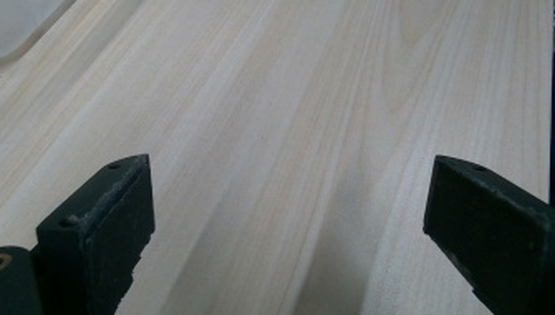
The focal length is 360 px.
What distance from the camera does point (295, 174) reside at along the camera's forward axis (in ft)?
0.459

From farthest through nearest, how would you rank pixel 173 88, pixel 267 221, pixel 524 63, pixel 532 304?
pixel 524 63
pixel 173 88
pixel 267 221
pixel 532 304

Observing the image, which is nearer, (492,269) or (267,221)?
(492,269)

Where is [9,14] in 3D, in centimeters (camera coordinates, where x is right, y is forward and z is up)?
(-10.5, 13.2, 5.6)

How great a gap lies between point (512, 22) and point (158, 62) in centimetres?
18.4

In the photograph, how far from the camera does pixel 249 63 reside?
16.3cm

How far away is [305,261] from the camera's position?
0.126 meters

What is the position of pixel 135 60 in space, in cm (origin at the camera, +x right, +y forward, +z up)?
(-6.4, 15.7, 4.4)

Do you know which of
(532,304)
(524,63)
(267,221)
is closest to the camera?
(532,304)

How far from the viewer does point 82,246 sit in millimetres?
61

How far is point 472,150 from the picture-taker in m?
0.155

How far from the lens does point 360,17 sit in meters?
0.184

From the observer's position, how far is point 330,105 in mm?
157

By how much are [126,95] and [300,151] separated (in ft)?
0.252

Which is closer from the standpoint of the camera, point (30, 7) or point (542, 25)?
point (30, 7)

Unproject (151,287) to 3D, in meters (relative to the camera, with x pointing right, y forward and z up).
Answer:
(-0.041, 0.116, -0.043)

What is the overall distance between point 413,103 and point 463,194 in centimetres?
8.9

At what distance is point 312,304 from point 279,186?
0.043m

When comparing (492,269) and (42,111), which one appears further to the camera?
(42,111)

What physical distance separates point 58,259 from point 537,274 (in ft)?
0.274

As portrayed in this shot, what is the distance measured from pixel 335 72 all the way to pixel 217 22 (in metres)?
0.062

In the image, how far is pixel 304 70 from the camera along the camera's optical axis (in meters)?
0.164

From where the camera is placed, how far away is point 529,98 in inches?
6.75
